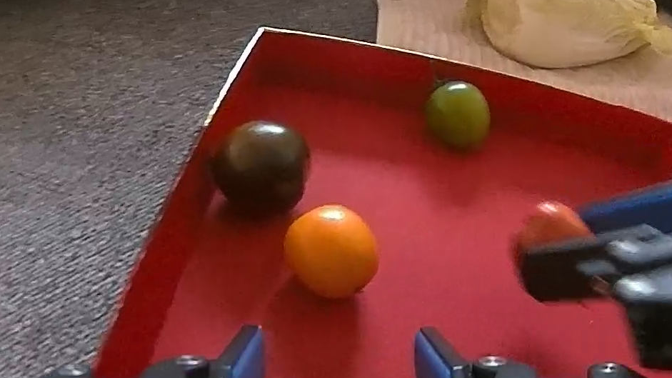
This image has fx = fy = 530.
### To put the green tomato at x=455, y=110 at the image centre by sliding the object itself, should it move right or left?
left

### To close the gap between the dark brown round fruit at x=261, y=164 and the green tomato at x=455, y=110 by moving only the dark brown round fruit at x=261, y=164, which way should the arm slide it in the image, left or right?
right

